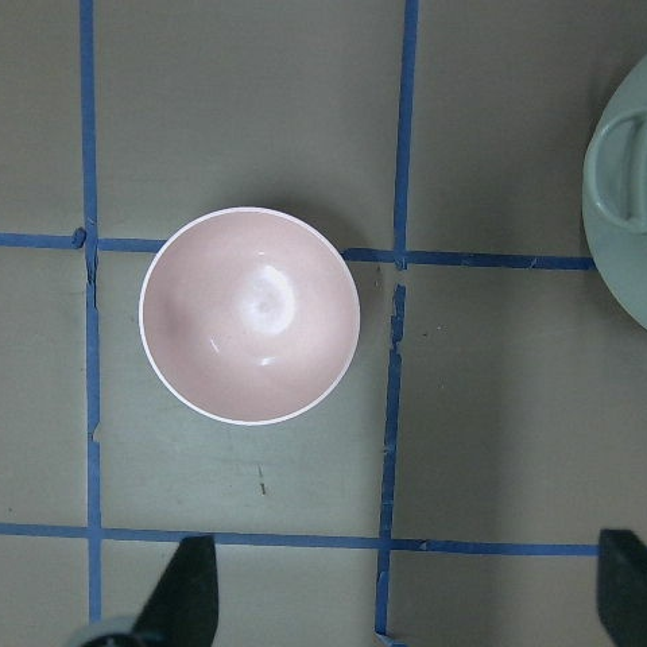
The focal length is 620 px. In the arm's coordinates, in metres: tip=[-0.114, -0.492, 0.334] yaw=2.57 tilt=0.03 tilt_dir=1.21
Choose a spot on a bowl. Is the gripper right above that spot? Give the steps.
Bowl: at (250, 303)
Spot straight below the gripper: (367, 342)
Error right in the image ≈ -0.092 m
Error up in the image ≈ 0.032 m
Image right, in the arm's axes = (cos(yaw), sin(yaw)) = (cos(2.57), sin(2.57)) = (-0.841, 0.541)
Image up, in the arm's axes = (-sin(yaw), cos(yaw)) = (-0.541, -0.841)
Move = error right × image right + error up × image up = -0.092 × (-0.841, 0.541) + 0.032 × (-0.541, -0.841) = (0.060, -0.077) m
Target = tip + move = (-0.114, -0.492) + (0.060, -0.077) = (-0.054, -0.569) m
Length of the move = √(0.060² + (-0.077)²) = 0.098 m
Lined up (within 0.02 m)? 0.098 ≥ 0.02, so no
